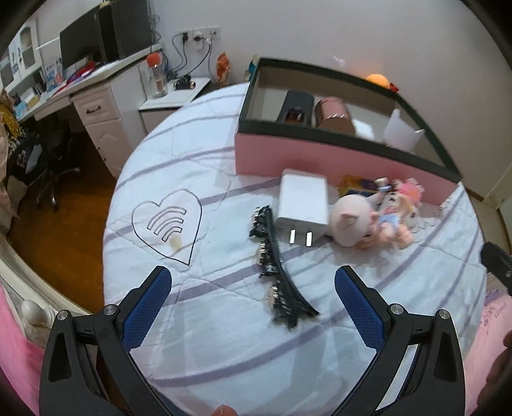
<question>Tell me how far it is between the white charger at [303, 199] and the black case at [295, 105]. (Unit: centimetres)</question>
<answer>Approximately 16.4 centimetres.</answer>
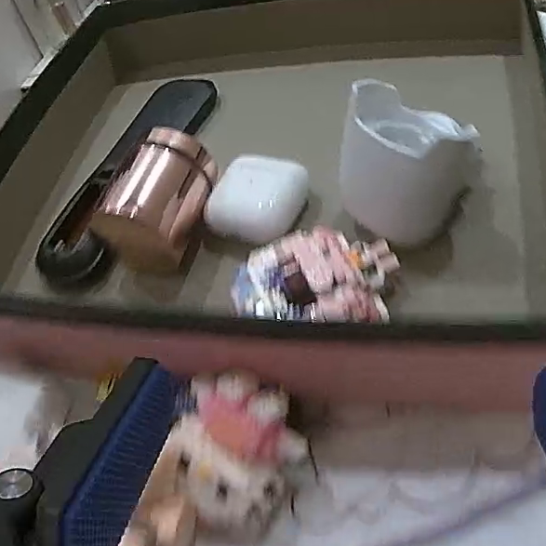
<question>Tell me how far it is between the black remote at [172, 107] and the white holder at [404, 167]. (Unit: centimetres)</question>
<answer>Approximately 17.5 centimetres.</answer>
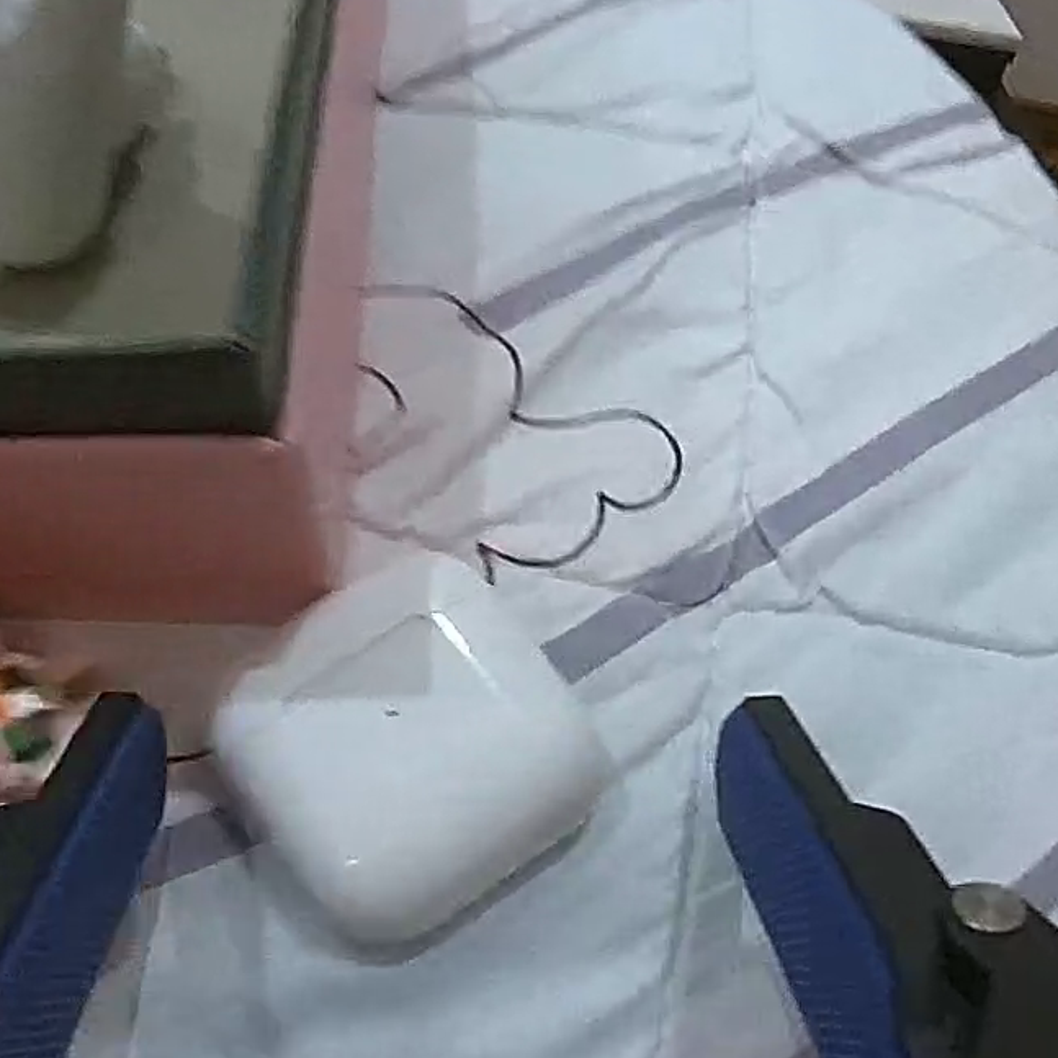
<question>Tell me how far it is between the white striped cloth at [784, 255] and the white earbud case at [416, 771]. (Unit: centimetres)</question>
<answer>Approximately 11.8 centimetres.</answer>
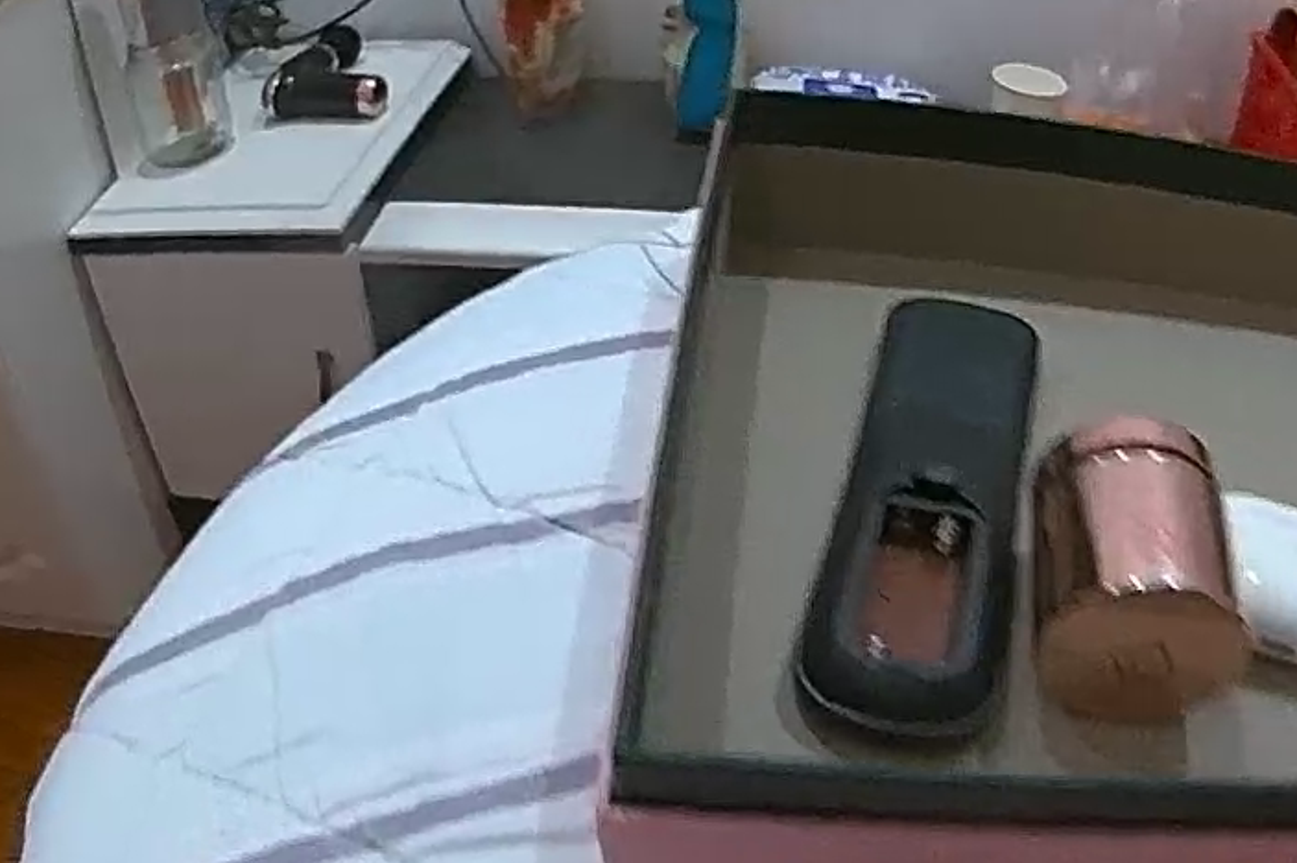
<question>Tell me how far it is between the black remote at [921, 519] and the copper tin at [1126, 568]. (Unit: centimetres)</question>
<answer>Approximately 5.8 centimetres.</answer>
